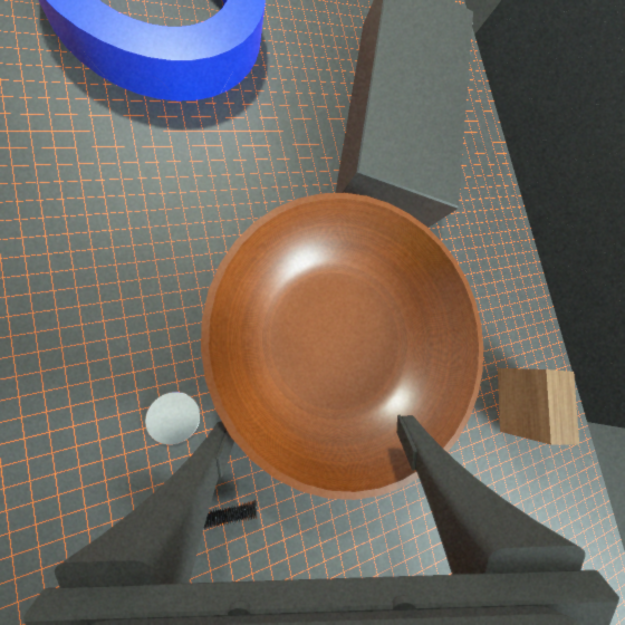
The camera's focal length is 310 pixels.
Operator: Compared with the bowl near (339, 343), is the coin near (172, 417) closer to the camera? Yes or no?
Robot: Yes
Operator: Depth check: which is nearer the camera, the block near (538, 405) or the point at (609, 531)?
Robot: The block near (538, 405)
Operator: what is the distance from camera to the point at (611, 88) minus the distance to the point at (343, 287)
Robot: About 25.0 cm
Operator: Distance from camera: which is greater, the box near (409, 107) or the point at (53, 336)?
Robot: The box near (409, 107)
